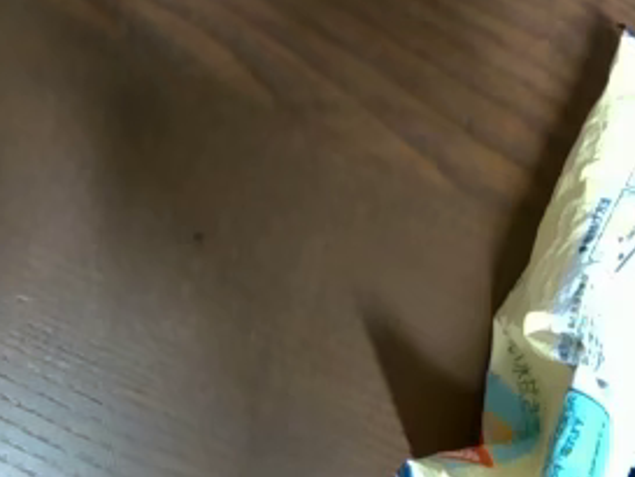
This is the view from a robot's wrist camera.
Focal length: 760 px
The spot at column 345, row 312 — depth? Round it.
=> 11 inches
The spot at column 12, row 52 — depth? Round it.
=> 10 inches
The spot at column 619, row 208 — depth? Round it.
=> 10 inches
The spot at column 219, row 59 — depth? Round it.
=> 11 inches
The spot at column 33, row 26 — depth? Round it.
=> 10 inches
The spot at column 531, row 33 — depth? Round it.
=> 12 inches
